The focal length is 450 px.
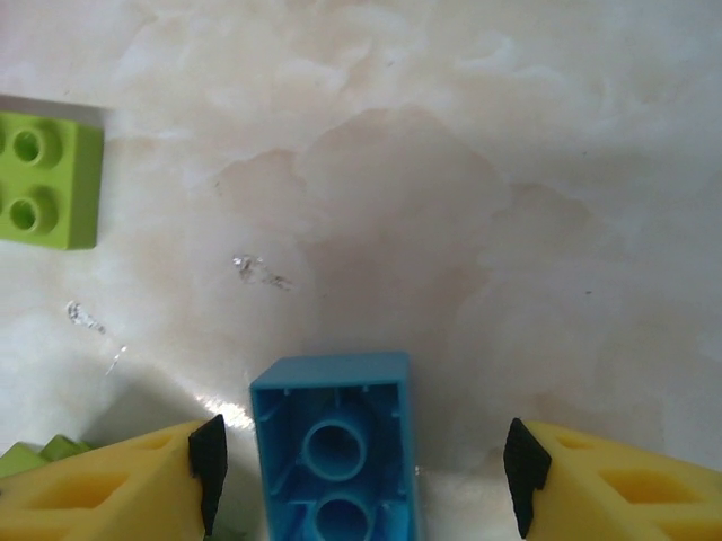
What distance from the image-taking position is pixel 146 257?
4.56 inches

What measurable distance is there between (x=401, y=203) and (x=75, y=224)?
0.266 ft

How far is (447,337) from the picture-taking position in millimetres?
106

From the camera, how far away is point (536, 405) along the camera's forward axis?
0.344 feet

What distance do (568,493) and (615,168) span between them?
69mm

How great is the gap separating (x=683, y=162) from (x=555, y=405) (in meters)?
0.061

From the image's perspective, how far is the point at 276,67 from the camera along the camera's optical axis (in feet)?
0.347

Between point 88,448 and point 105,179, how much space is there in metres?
0.075

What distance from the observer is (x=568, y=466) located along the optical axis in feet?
0.227

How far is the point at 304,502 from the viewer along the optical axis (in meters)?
0.100

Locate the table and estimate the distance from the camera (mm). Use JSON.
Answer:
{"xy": [451, 169], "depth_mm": 102}

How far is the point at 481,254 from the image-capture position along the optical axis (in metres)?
0.103

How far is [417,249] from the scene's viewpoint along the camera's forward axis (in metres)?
0.105

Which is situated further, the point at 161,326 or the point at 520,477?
the point at 161,326

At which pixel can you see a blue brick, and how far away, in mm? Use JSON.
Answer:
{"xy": [333, 451], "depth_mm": 102}

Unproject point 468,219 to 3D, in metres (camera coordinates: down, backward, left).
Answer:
(-0.013, -0.103, -0.025)

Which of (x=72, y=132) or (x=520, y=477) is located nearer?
(x=520, y=477)

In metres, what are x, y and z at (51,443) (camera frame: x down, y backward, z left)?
(0.044, -0.116, 0.082)
